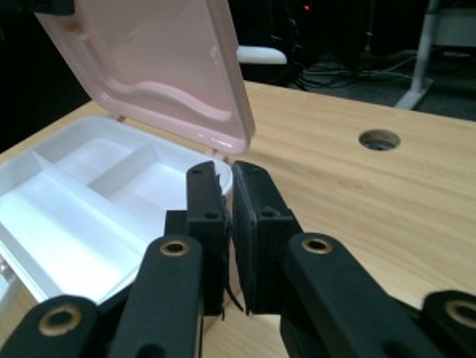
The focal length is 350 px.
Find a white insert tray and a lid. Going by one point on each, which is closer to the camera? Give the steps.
White insert tray: at (66, 207), depth ≈ 30.9 cm
Lid: at (146, 42), depth ≈ 27.9 cm
Comparison: 27.9 < 30.9
Closer to the camera: lid
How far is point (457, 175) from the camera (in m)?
0.39
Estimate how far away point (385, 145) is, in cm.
45.3
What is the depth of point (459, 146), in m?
0.42
